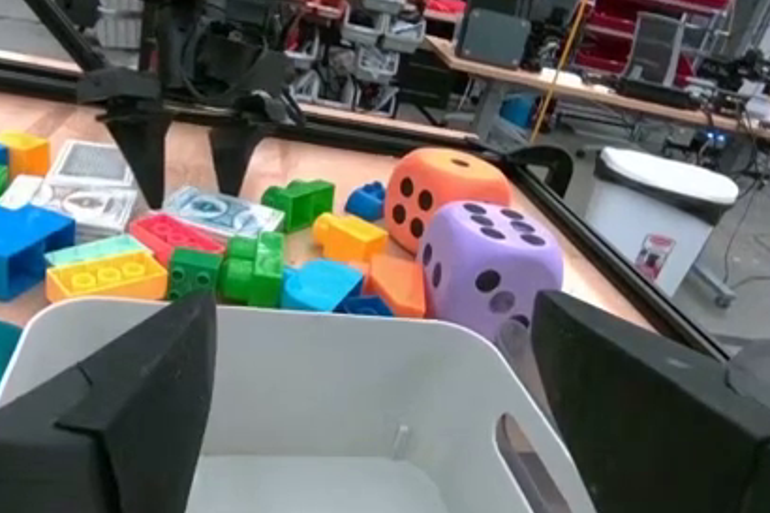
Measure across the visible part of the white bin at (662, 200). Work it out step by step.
Real size ≈ 43.7 cm
Edges: (595, 167), (704, 240)
Size in pixels = √((704 - 595)² + (240 - 167)²) = 131 px
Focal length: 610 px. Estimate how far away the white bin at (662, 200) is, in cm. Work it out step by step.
Depth = focal length · real size / size in pixels = 610 · 43.7 / 131 = 203.5 cm
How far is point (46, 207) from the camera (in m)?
0.407
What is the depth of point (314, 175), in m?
0.649
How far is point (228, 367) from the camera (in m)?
0.266
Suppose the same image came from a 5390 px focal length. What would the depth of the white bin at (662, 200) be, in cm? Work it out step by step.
Depth = focal length · real size / size in pixels = 5390 · 43.7 / 131 = 1798.0 cm
